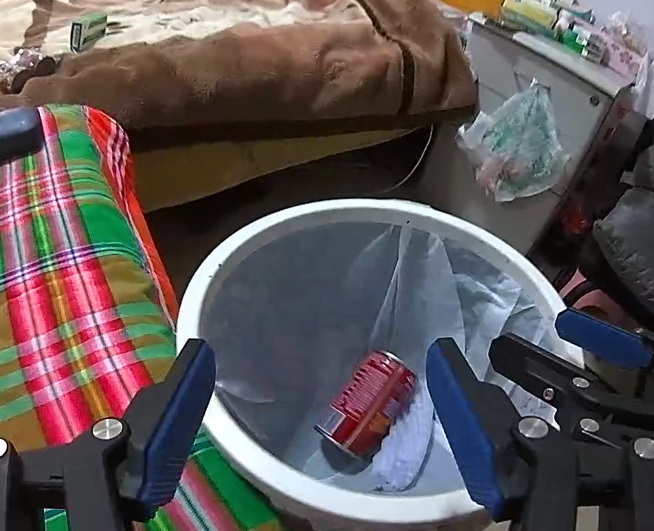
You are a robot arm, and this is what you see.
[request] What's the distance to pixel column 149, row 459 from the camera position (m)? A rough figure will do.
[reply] Approx. 0.07m
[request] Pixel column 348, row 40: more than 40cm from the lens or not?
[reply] Yes
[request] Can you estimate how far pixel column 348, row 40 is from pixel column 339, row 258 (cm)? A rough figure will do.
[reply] Approx. 64cm
